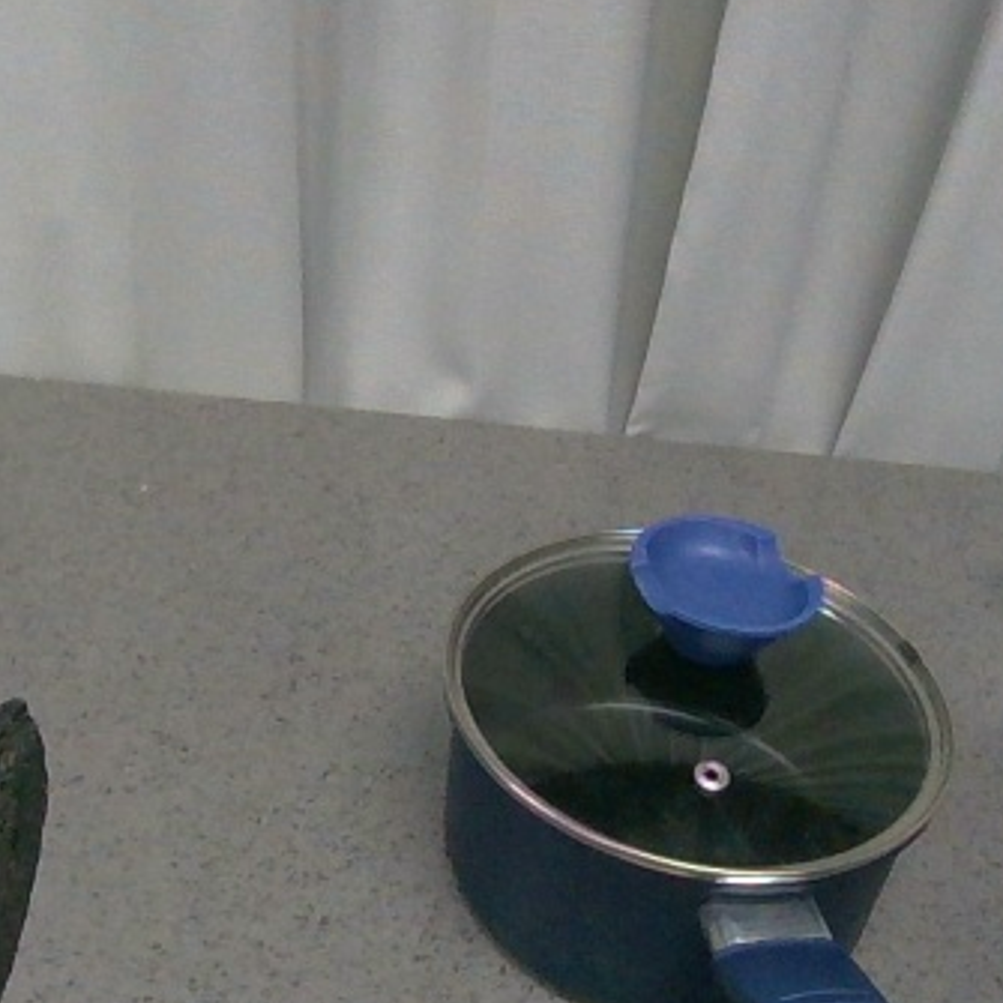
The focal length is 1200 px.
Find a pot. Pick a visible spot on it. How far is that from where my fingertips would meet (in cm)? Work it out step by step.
Where the fingertips would meet: pixel (544, 745), depth ≈ 10.2 cm
Pot: pixel (642, 881), depth ≈ 34.3 cm
Forward = object depth − fingertip depth = 34.3 − 10.2 = 24.1 cm
Right of the fingertips ≈ 5.3 cm
Down from the fingertips ≈ 8.3 cm
Distance = √(forward² + right² + down²) = √(24.1² + 5.3² + 8.3²) = 26.0 cm
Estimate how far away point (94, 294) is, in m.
0.711
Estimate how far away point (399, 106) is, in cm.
63.6
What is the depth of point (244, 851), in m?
0.440
